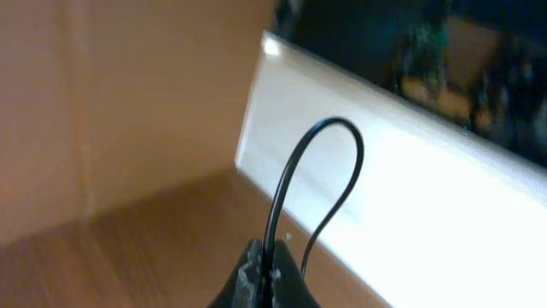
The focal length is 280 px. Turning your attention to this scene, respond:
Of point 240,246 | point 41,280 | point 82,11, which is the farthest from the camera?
point 240,246

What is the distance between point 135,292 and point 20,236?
0.240 meters

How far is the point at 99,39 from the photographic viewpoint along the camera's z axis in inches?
17.73

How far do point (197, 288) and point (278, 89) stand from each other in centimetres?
49.3

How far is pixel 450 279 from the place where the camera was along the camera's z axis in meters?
0.531

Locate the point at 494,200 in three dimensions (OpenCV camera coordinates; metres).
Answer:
(0.368, 0.077, 0.460)

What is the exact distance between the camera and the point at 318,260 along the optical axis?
691 millimetres

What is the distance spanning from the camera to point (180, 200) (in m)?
0.720

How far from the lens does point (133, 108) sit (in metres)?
0.554

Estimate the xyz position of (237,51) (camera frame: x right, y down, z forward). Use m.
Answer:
(-0.087, -0.245, 0.671)

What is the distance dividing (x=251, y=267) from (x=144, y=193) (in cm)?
68.6

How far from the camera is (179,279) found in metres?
0.549

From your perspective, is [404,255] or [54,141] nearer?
[54,141]

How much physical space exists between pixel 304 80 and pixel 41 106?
50.8 centimetres

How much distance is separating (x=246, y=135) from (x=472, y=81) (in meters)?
0.569

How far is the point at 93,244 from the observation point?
0.553m

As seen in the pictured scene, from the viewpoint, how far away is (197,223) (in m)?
0.675

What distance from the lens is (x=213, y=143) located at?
0.775 meters

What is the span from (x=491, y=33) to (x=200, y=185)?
0.754 metres

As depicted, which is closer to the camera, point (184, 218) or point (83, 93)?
point (83, 93)

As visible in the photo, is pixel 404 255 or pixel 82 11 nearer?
pixel 82 11

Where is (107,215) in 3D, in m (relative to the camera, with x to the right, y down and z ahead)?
(-0.366, 0.137, 0.616)

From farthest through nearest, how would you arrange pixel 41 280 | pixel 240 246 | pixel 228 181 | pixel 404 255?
pixel 228 181 → pixel 240 246 → pixel 404 255 → pixel 41 280
